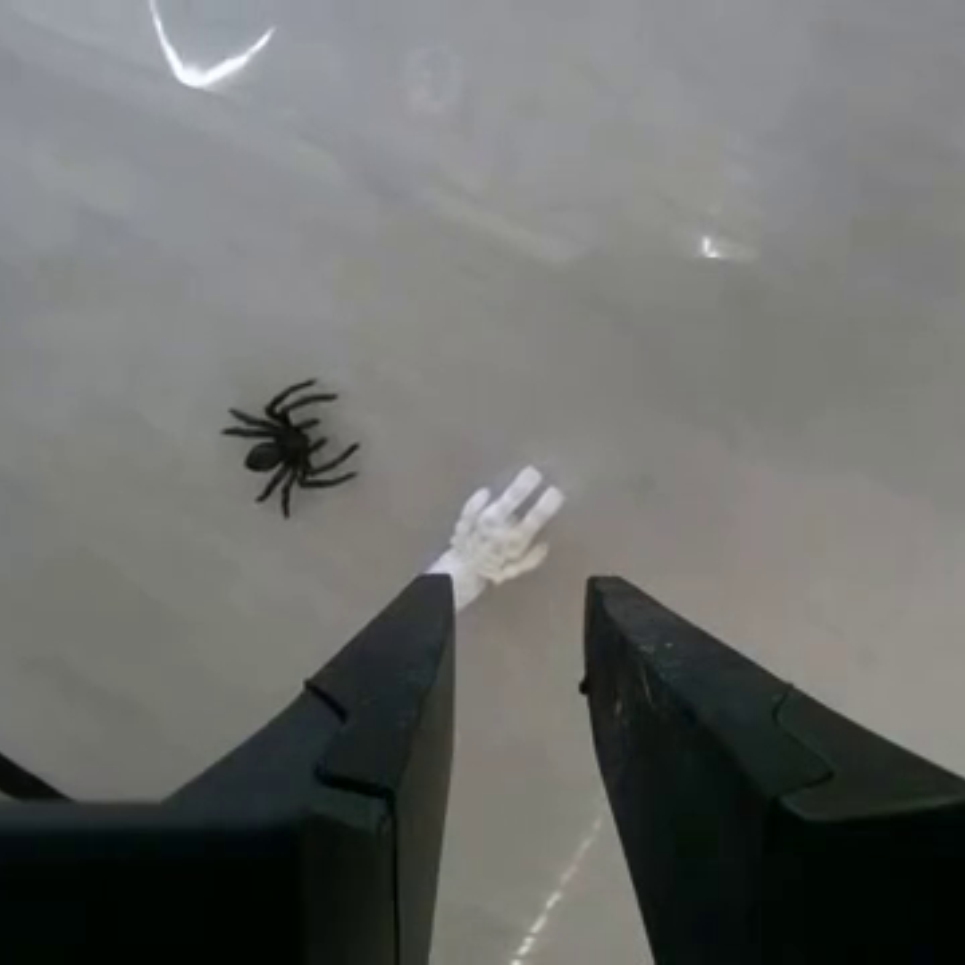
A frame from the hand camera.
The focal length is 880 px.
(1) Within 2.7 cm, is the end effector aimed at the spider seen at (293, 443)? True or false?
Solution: false
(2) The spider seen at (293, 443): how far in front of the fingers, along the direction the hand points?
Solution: about 8.9 cm
